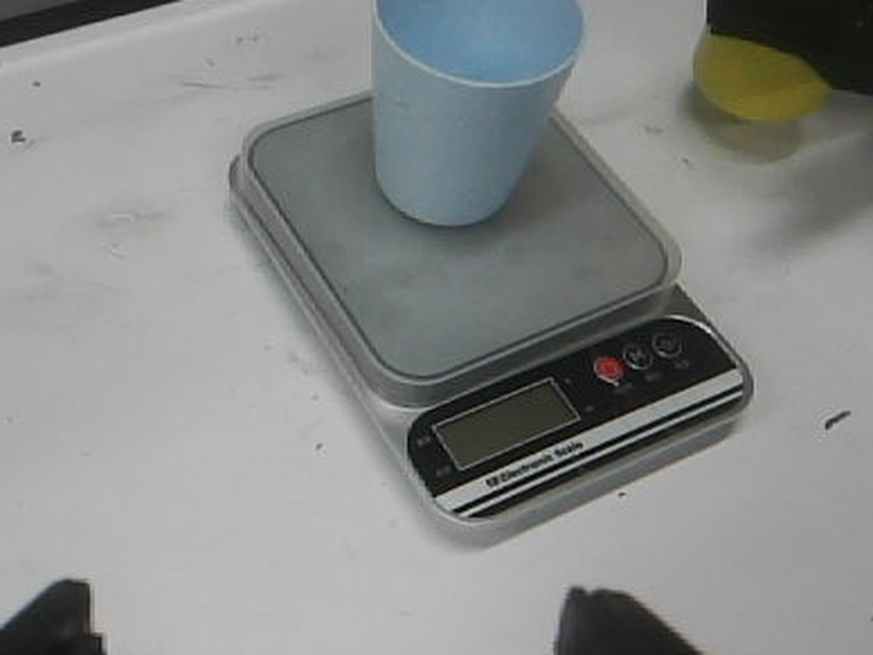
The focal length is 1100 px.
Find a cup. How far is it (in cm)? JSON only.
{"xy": [478, 32], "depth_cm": 42.8}
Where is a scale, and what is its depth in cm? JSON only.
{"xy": [529, 356], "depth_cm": 42.4}
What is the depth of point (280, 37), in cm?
55.7
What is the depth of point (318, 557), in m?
0.399
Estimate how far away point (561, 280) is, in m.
0.435
